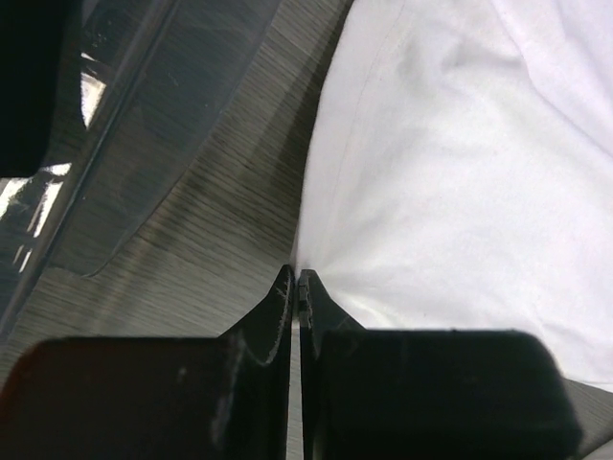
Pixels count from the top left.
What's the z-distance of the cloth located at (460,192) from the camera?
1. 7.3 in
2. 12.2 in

1

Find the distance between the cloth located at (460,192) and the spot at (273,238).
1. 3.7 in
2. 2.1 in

1

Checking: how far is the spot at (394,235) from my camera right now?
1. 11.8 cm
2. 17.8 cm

2

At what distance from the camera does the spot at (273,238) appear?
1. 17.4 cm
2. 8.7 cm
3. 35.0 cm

1

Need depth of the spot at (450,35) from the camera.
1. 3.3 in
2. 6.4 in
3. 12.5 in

2

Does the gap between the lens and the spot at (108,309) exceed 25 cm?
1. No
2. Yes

1

